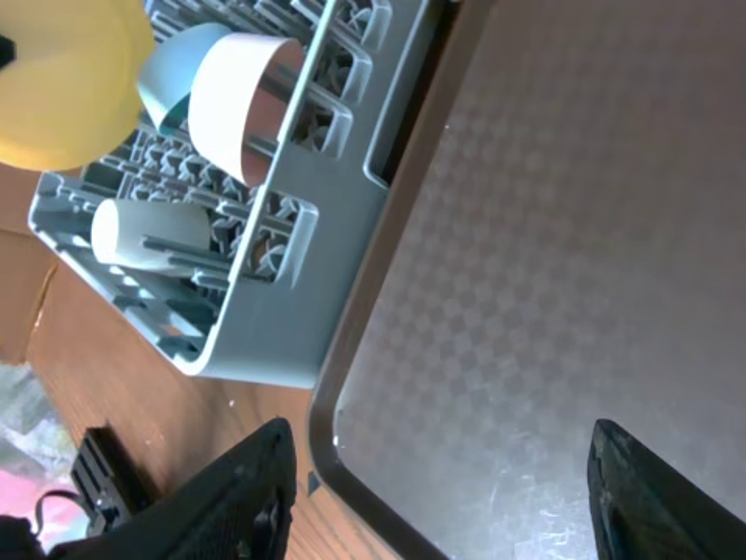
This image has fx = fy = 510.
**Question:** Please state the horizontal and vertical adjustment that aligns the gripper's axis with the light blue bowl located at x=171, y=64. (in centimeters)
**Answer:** Left: 22.1 cm and up: 6.0 cm

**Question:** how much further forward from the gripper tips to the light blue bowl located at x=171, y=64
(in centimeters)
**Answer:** Roughly 37.6 cm

